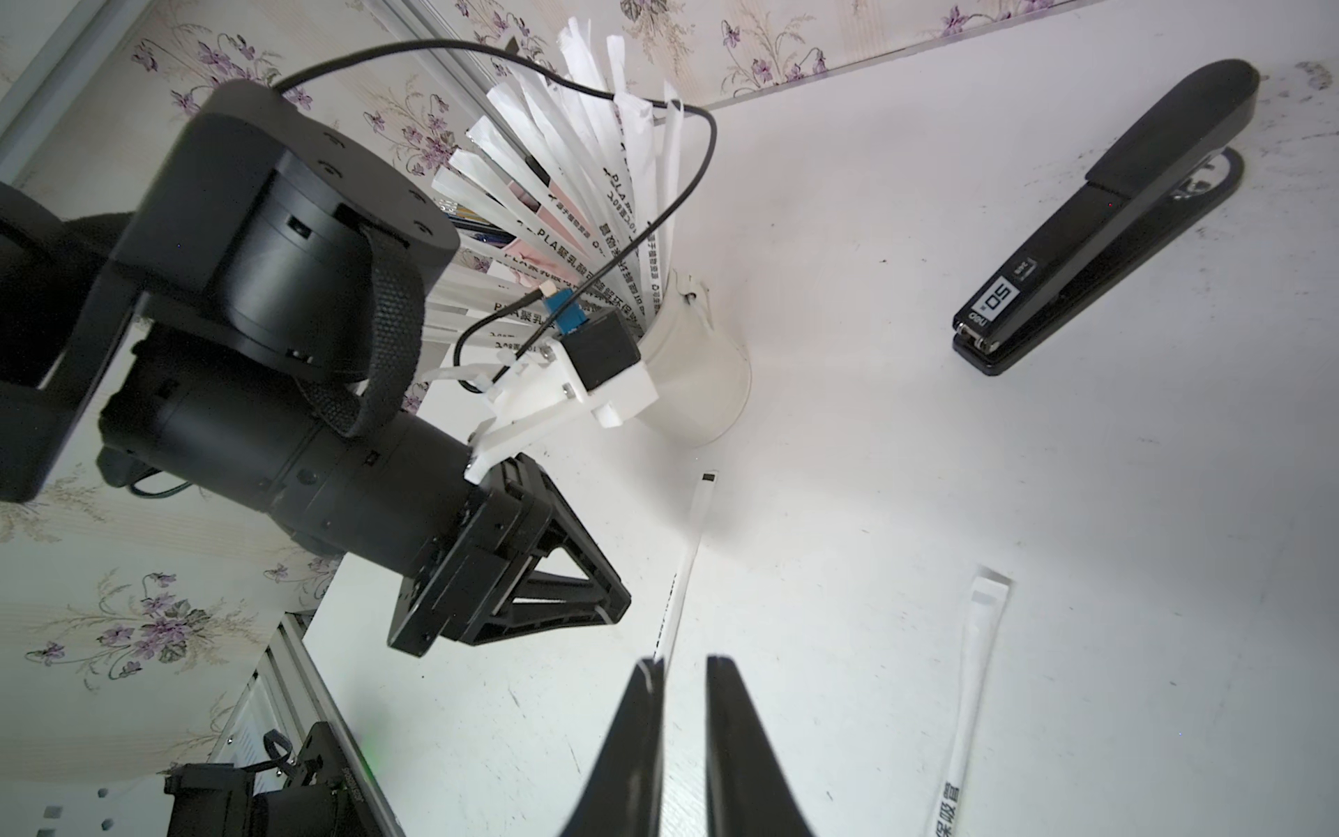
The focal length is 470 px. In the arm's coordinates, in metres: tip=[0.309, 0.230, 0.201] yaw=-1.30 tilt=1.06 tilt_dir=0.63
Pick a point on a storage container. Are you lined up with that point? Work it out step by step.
Storage container: at (698, 377)
Spot straight below the gripper: (881, 688)
Gap right in the picture: about -0.066 m
Gap up in the picture: about 0.162 m
Picture right, in the arm's axes = (cos(yaw), sin(yaw)) = (cos(-1.30), sin(-1.30)) = (0.267, -0.964)
Picture up, in the arm's axes = (-sin(yaw), cos(yaw)) = (0.964, 0.267)
Move = gap right * picture right + gap up * picture up = -0.066 * (0.267, -0.964) + 0.162 * (0.964, 0.267) = (0.139, 0.107) m
Goal = tip + move = (0.309, 0.230) + (0.139, 0.107) = (0.448, 0.337) m
Length of the move = sqrt(0.139^2 + 0.107^2) = 0.175 m
Lined up (within 0.02 m)? 0.175 >= 0.02, so no
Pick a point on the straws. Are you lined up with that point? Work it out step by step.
Straws: at (579, 166)
Spot straight below the gripper: (881, 688)
Gap right in the picture: about -0.084 m
Gap up in the picture: about 0.247 m
Picture right, in the arm's axes = (cos(yaw), sin(yaw)) = (cos(-1.30), sin(-1.30)) = (0.267, -0.964)
Picture up, in the arm's axes = (-sin(yaw), cos(yaw)) = (0.964, 0.267)
Move = gap right * picture right + gap up * picture up = -0.084 * (0.267, -0.964) + 0.247 * (0.964, 0.267) = (0.216, 0.147) m
Goal = tip + move = (0.309, 0.230) + (0.216, 0.147) = (0.525, 0.377) m
Length of the move = sqrt(0.216^2 + 0.147^2) = 0.261 m
Lined up (within 0.02 m)? 0.261 >= 0.02, so no
